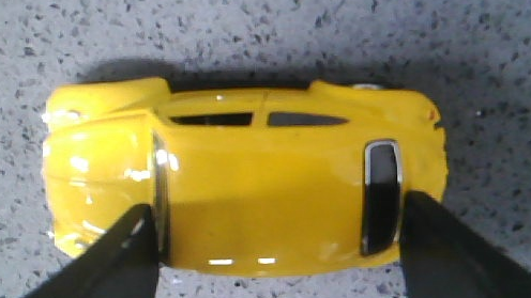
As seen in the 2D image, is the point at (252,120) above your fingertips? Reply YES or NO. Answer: YES
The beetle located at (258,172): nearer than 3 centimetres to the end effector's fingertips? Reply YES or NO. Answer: YES
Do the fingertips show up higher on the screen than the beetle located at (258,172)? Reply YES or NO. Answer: NO
